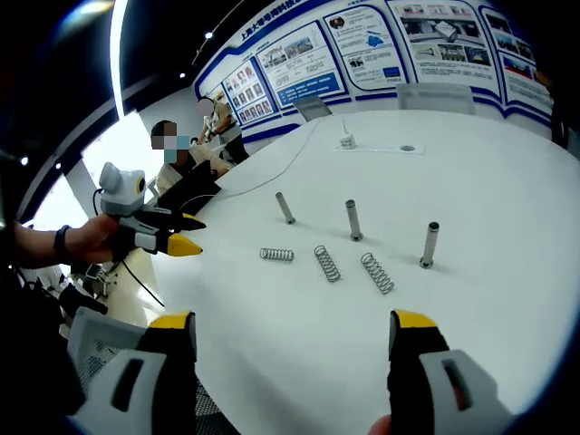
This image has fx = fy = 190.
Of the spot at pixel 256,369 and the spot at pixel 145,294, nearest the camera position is the spot at pixel 256,369.
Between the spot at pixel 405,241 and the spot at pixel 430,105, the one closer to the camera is the spot at pixel 405,241.
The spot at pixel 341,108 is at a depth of 201.0 cm.
